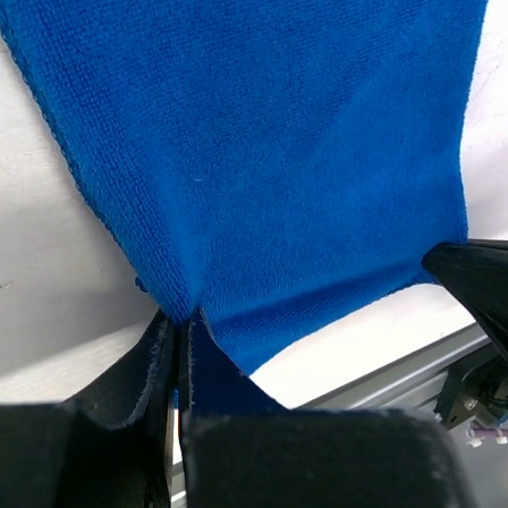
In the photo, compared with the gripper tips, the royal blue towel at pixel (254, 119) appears higher.
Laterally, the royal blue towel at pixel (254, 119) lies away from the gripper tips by 2 cm right.
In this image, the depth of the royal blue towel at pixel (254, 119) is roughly 13 cm.
